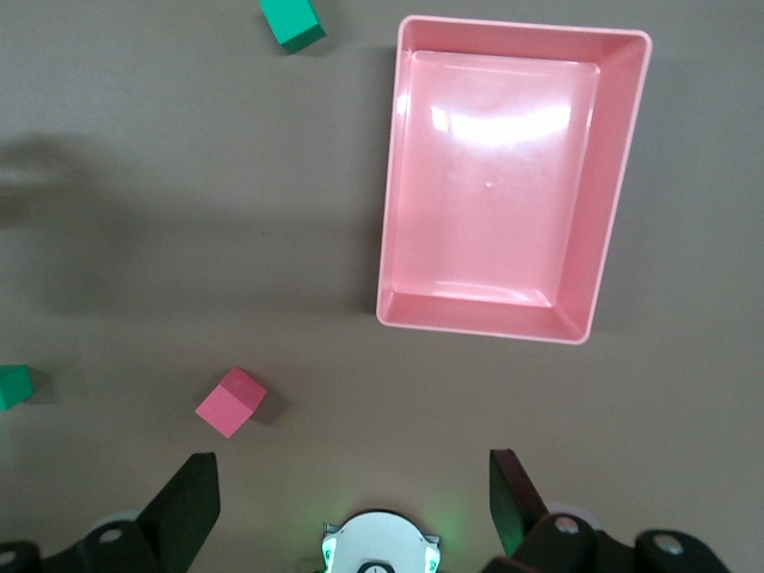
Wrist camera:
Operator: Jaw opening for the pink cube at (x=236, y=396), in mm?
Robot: 80 millimetres
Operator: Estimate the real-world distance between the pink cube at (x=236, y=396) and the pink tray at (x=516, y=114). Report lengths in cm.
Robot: 50.9 centimetres
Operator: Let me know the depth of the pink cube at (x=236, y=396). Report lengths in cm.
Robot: 62.4 centimetres
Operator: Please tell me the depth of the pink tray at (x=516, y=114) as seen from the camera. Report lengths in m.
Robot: 0.549 metres
